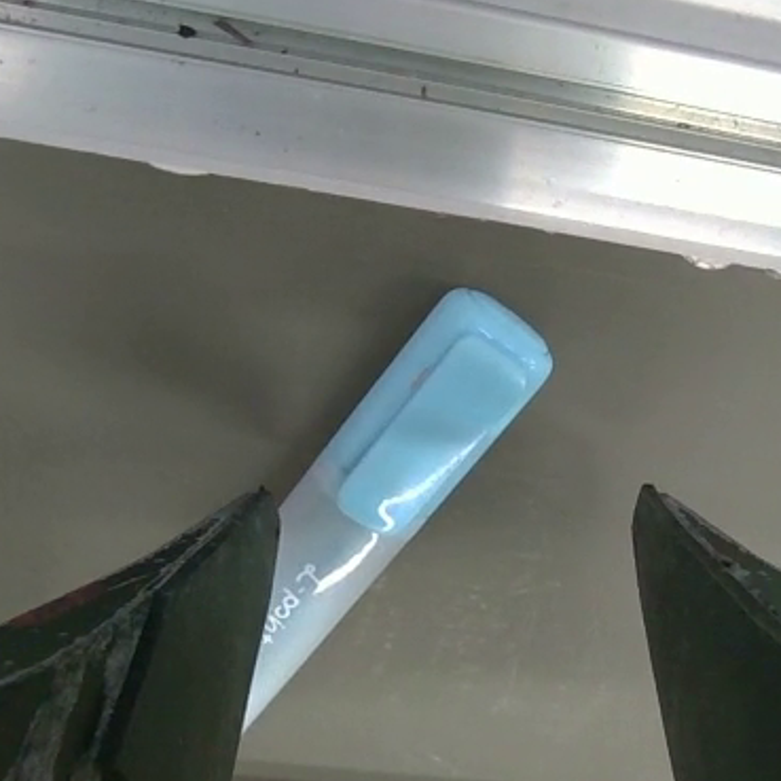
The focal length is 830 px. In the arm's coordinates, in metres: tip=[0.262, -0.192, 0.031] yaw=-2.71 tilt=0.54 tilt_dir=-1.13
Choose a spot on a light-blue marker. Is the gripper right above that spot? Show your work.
Light-blue marker: pixel (473, 362)
Where the gripper would land: (455, 497)
Gap right in the image ≈ 0.003 m
Gap up in the image ≈ 0.026 m
Image right, in the arm's axes = (cos(yaw), sin(yaw)) = (cos(-2.71), sin(-2.71)) = (-0.908, -0.418)
Image up, in the arm's axes = (-sin(yaw), cos(yaw)) = (0.418, -0.908)
Move = gap right × image right + gap up × image up = 0.003 × (-0.908, -0.418) + 0.026 × (0.418, -0.908) = (0.008, -0.025) m
Target = tip + move = (0.262, -0.192) + (0.008, -0.025) = (0.270, -0.217) m
Distance to move = √(0.008² + (-0.025)²) = 0.026 m
Lined up (within 0.02 m)? 0.026 ≥ 0.02, so no
